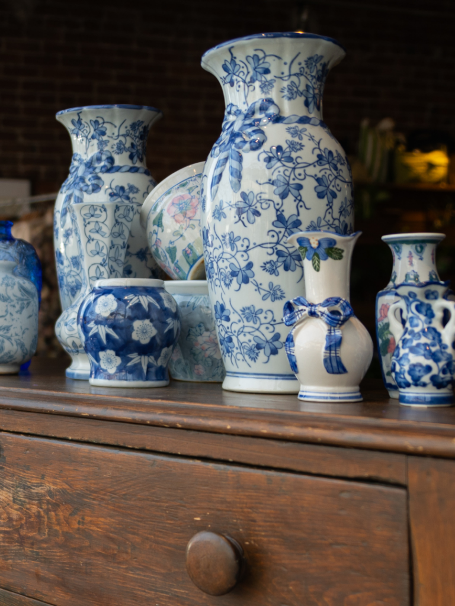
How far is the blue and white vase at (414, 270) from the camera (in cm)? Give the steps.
Edge pixels: (414, 232), (398, 398)
True span ≈ 18.5 cm
Span in the image = √((414 - 398)² + (398 - 232)²) = 167 px
Focal length ≈ 710 px
Depth = focal length × true span / span in the image = 710 × 18.5 / 167 = 78.7 cm
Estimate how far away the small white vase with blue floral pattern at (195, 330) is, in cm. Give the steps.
Edge pixels: (192, 280), (197, 381)
True span ≈ 14.3 cm
Span in the image = √((197 - 192)² + (381 - 280)²) = 101 px
Depth = focal length × true span / span in the image = 710 × 14.3 / 101 = 100.5 cm
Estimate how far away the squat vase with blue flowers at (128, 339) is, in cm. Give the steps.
Edge pixels: (128, 278), (128, 387)
True span ≈ 13.9 cm
Span in the image = 387 - 278 = 109 px
Depth = focal length × true span / span in the image = 710 × 13.9 / 109 = 90.5 cm
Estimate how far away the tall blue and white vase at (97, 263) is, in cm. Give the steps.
Edge pixels: (105, 202), (68, 376)
True span ≈ 27.0 cm
Span in the image = √((105 - 68)² + (376 - 202)²) = 178 px
Depth = focal length × true span / span in the image = 710 × 27.0 / 178 = 107.7 cm
